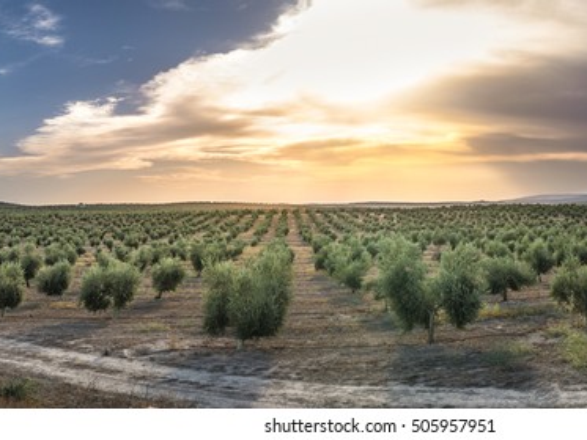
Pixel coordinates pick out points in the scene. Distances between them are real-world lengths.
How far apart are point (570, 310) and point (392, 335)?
7.28 meters

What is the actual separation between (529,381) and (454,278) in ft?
26.7

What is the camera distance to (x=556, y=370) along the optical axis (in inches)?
759

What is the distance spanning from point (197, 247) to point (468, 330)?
37.6 m

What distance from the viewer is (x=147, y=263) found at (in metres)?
63.8

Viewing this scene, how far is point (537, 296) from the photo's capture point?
123 ft

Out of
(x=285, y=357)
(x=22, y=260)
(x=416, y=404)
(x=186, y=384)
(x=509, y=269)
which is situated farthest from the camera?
(x=22, y=260)

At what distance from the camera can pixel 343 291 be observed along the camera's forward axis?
43819mm

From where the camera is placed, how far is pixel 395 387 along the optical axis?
18.4 m

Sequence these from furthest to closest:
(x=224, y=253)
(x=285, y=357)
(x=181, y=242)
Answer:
(x=181, y=242), (x=224, y=253), (x=285, y=357)

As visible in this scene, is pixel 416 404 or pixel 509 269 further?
pixel 509 269

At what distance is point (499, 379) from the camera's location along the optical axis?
61.6ft

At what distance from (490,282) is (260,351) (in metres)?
15.7

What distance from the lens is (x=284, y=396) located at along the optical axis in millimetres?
17925

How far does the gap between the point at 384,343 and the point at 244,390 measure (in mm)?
8104

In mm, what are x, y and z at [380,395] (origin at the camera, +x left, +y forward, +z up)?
(-2089, 17642, -4220)

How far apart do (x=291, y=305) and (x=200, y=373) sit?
1601 centimetres

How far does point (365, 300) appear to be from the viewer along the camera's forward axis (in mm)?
39096

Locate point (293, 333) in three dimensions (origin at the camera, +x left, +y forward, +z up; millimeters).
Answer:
(-34, 29160, -4475)

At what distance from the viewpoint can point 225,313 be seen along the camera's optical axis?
91.4 feet

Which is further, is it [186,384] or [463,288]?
[463,288]

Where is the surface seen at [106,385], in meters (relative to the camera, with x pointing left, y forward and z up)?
(4.98, 20.57, -4.46)

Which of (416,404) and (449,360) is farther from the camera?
(449,360)
